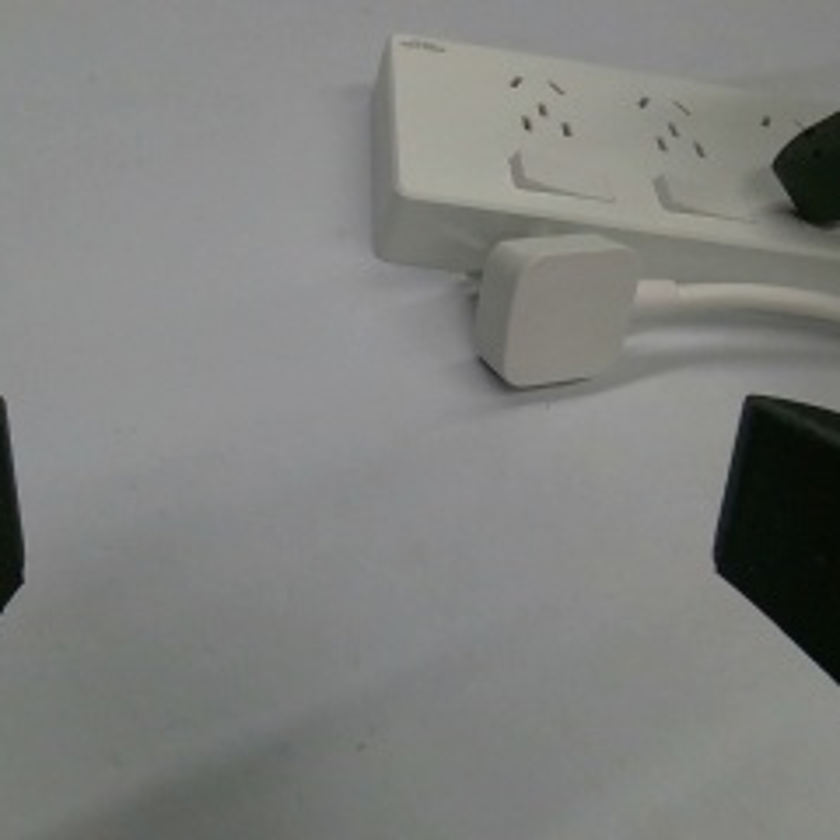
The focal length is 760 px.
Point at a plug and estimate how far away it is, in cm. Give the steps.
Location: (558, 288)
Edge pixels: (477, 311), (631, 311)
Span in the image = 631 - 477 = 154 px
Actual span ≈ 3.9 cm
Depth = focal length × actual span / span in the image = 760 × 3.9 / 154 = 19.2 cm
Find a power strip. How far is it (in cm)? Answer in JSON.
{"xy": [533, 148], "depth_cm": 22.2}
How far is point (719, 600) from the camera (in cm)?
17.1
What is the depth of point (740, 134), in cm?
24.5
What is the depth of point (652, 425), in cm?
19.9
